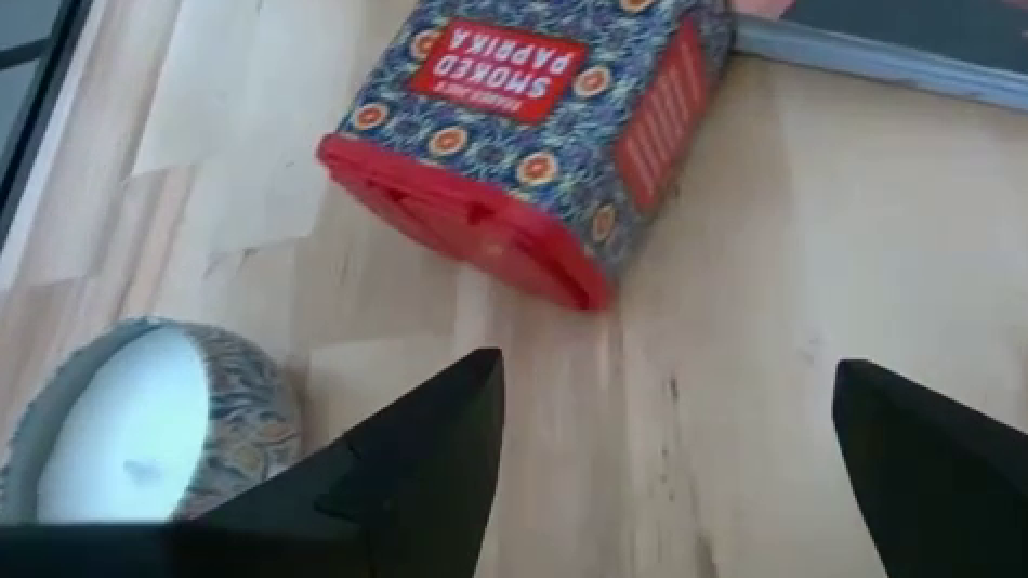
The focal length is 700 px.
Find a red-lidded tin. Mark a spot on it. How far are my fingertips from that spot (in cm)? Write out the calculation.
Where the fingertips would meet: pixel (678, 383), depth ≈ 10.9 cm
Red-lidded tin: pixel (507, 143), depth ≈ 14.1 cm
Forward = object depth - fingertip depth = 14.1 - 10.9 = 3.2 cm
Right of the fingertips ≈ -3.1 cm
Down from the fingertips ≈ -4.3 cm
Total distance = √(forward² + right² + down²) = √(3.2² + (-3.1)² + (-4.3)²) = 6.2 cm
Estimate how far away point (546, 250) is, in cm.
13.8
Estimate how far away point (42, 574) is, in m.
0.04
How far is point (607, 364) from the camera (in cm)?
16.4
